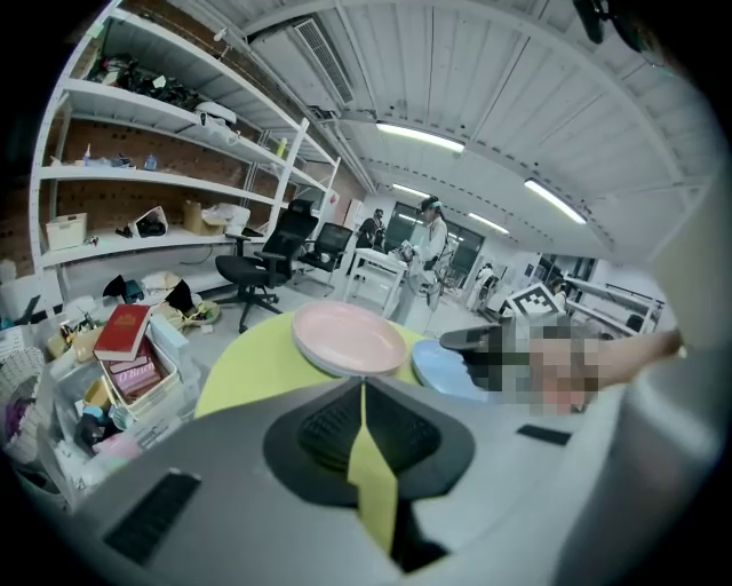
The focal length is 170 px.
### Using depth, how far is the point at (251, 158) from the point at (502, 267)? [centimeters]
Best guess: 656.0cm.

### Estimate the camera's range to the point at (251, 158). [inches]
Somewhere near 54.4in.

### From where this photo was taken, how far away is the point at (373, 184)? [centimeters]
It's about 491.1cm away.

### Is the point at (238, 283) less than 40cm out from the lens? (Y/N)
N.

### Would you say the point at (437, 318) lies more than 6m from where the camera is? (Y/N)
N.

